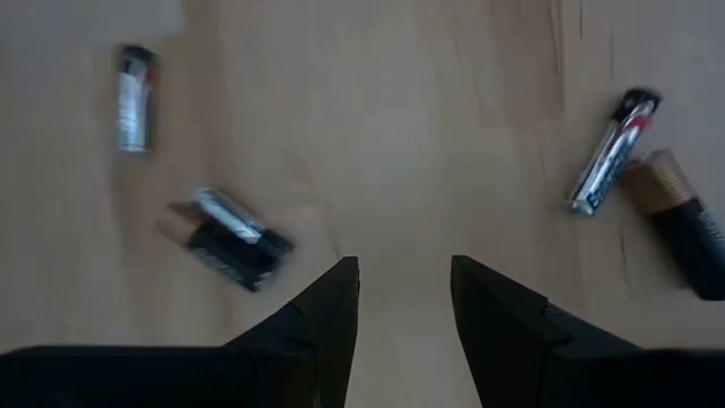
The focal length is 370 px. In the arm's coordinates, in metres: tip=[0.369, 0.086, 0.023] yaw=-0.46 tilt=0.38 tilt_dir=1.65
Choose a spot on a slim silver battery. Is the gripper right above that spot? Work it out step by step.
Slim silver battery: pixel (638, 107)
Where the gripper would land: (409, 253)
Error right in the picture: about 0.074 m
Error up in the picture: about 0.050 m
Picture right, in the arm's axes = (cos(yaw), sin(yaw)) = (cos(-0.46), sin(-0.46)) = (0.896, -0.444)
Picture up, in the arm's axes = (-sin(yaw), cos(yaw)) = (0.444, 0.896)
Move = error right * picture right + error up * picture up = 0.074 * (0.896, -0.444) + 0.050 * (0.444, 0.896) = (0.089, 0.012) m
Target = tip + move = (0.369, 0.086) + (0.089, 0.012) = (0.458, 0.098) m
Length of the move = sqrt(0.089^2 + 0.012^2) = 0.090 m
Lined up (within 0.02 m)? 0.090 >= 0.02, so no
